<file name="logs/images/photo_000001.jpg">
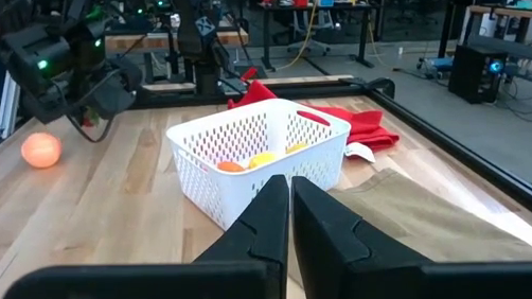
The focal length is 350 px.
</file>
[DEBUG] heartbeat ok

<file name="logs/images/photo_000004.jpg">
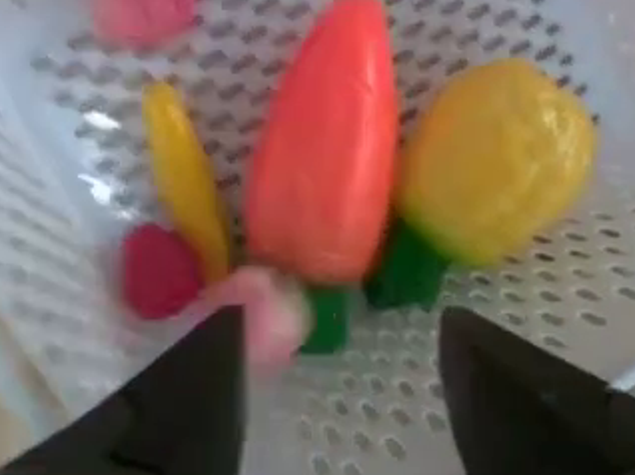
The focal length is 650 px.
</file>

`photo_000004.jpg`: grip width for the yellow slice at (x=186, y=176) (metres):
0.016
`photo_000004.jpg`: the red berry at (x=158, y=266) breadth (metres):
0.022
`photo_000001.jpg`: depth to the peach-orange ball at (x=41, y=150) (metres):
0.491
